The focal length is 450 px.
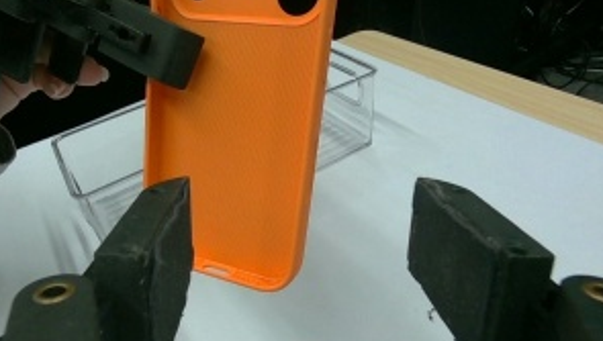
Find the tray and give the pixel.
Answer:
[344,92]

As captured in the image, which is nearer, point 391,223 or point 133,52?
point 133,52

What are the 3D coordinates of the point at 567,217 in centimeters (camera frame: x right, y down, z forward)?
(18.6, 3.3, 32.6)

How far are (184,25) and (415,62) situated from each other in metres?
0.456

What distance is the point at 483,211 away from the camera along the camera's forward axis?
0.277 feet

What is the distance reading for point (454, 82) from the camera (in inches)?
21.00

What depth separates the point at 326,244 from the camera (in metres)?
0.324

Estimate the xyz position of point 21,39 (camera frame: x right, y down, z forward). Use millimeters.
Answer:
(-119, -56, 180)

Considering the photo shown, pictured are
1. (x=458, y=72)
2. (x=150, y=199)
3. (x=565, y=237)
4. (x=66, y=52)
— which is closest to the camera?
(x=150, y=199)

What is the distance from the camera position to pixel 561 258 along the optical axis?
0.977 ft

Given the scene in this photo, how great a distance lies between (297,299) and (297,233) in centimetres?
13.5

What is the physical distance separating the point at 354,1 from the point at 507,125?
136.7 cm

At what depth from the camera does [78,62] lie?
209 mm

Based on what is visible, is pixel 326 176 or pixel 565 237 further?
pixel 326 176

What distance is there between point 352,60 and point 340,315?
0.227 meters

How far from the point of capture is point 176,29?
0.165m

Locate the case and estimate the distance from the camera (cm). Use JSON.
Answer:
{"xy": [242, 123], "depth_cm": 17.6}

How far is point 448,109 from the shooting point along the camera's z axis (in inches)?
17.90

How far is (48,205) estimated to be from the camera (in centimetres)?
38.7
